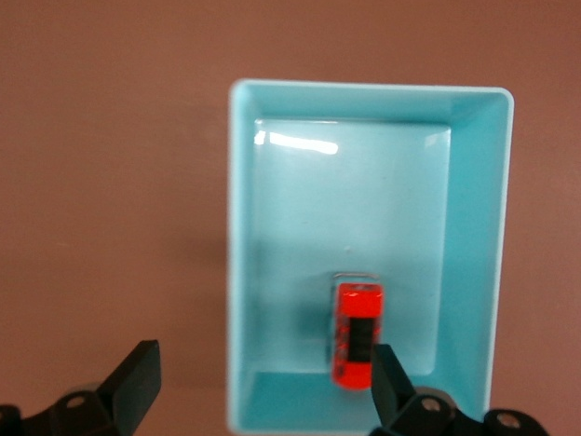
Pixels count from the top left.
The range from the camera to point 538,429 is 0.093 metres.
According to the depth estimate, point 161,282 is 0.421 metres from the camera.
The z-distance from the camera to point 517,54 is 0.400 metres.
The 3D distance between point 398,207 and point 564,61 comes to 0.246 metres.
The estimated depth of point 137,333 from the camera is 0.426 metres.
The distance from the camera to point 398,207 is 0.412 metres.
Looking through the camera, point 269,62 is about 0.401 metres away.
